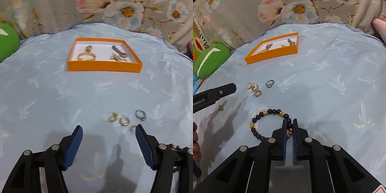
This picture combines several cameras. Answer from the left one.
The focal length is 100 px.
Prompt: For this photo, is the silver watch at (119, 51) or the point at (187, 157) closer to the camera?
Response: The point at (187, 157).

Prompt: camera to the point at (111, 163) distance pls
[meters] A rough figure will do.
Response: 0.12 m.

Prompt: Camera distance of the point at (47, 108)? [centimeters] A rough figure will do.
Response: 18 cm.

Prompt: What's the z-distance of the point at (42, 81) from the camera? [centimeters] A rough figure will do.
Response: 23 cm.

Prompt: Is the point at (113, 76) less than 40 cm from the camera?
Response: Yes.

